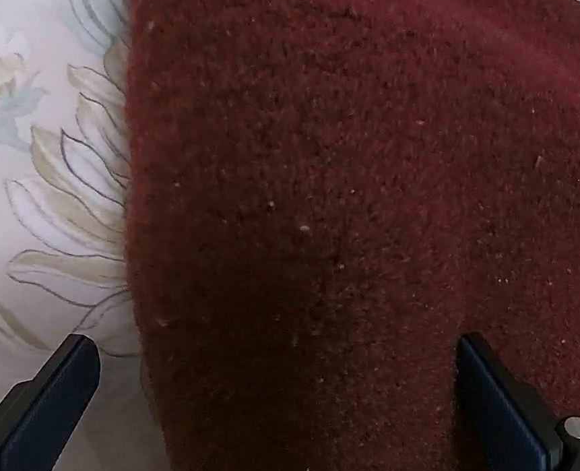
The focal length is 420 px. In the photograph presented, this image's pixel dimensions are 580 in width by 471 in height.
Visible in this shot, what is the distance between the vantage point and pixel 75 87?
12.3 cm

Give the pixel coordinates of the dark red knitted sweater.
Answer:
(389,195)

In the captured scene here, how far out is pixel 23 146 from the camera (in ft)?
0.379

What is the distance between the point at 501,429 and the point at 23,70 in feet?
0.592

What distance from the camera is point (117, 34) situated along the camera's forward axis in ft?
0.427

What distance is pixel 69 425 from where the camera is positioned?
0.285 ft

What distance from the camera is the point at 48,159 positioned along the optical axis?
0.387 feet

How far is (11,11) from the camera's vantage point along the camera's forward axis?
119 millimetres

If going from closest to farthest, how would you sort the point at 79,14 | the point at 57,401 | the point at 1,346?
1. the point at 57,401
2. the point at 1,346
3. the point at 79,14

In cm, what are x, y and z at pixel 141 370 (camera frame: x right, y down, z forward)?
(-4.5, 4.2, 11.7)

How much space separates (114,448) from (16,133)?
0.109 meters

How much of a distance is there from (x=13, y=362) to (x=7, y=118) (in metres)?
0.082

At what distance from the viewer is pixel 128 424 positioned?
112 millimetres

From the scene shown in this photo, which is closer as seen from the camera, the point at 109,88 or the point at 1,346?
the point at 1,346

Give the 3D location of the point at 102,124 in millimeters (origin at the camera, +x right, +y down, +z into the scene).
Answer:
(-62, -36, 125)

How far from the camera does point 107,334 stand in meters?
0.115

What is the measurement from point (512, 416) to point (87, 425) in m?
0.117

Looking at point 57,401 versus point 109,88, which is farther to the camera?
point 109,88
